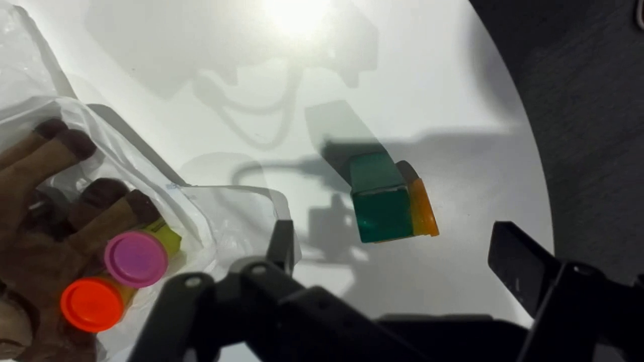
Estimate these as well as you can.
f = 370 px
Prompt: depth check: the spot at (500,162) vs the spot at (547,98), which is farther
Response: the spot at (547,98)

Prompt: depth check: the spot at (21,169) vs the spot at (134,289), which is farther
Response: the spot at (134,289)

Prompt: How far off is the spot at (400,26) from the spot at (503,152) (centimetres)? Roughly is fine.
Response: 14 cm

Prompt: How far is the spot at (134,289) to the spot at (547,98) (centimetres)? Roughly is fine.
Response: 109 cm

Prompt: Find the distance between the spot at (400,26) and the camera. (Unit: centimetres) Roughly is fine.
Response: 30 cm

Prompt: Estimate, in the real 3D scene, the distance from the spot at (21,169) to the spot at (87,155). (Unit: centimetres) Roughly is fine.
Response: 5 cm

